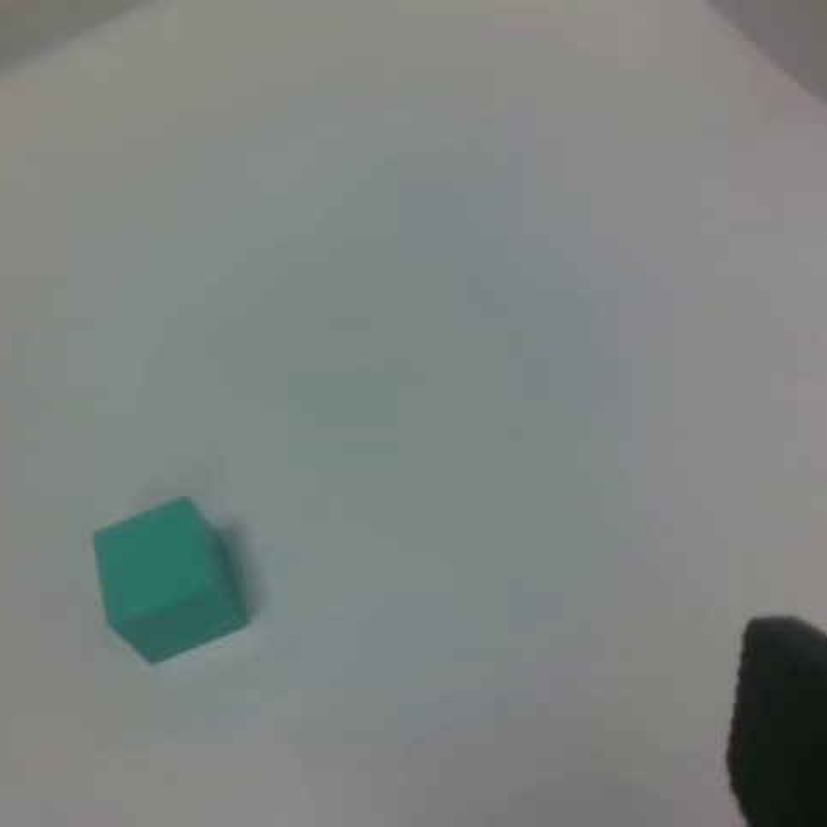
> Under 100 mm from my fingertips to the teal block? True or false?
False.
